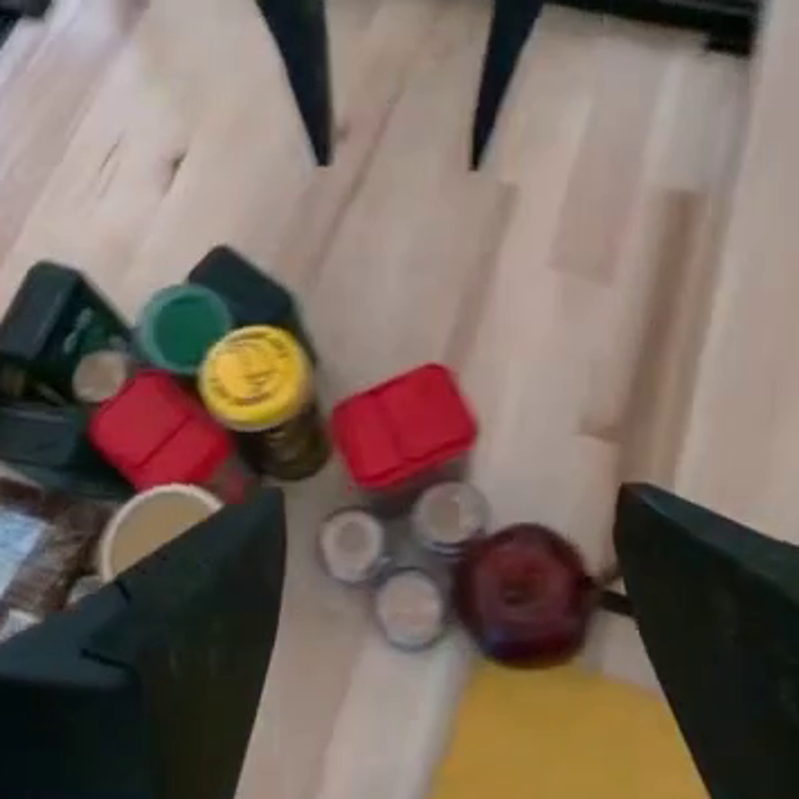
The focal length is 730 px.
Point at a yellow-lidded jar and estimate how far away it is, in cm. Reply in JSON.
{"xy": [255, 372], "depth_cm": 33.5}
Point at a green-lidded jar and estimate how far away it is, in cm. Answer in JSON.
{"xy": [185, 322], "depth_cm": 35.7}
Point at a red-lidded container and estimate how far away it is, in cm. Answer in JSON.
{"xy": [404, 426], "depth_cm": 35.1}
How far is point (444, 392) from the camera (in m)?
0.357
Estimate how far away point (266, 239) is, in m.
0.487
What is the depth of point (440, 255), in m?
0.474
